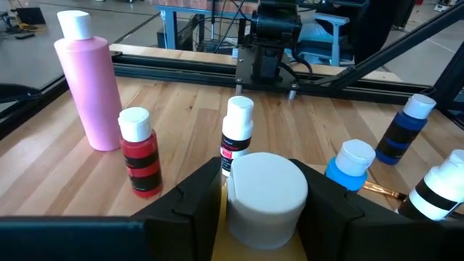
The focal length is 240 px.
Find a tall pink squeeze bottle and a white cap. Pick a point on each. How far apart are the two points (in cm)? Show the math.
Tall pink squeeze bottle: pixel (83, 48), depth ~ 23.2 cm
White cap: pixel (75, 19), depth ~ 22.5 cm
Offset across the image ~ 2.6 cm
Depth offset = 23.2 - 22.5 = 0.7 cm
Total distance = sqrt(offset across the image**2 + depth offset**2) = sqrt(2.6**2 + 0.7**2) = 2.7 cm
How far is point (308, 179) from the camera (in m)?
0.08
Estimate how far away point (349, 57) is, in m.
1.88
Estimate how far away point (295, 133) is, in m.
0.38
